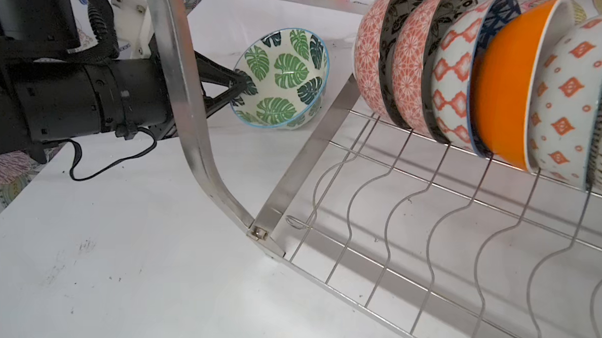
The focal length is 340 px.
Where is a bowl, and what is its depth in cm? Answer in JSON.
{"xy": [283, 64], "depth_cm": 42.1}
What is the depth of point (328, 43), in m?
0.479
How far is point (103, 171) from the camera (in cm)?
45.9
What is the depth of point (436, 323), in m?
0.284
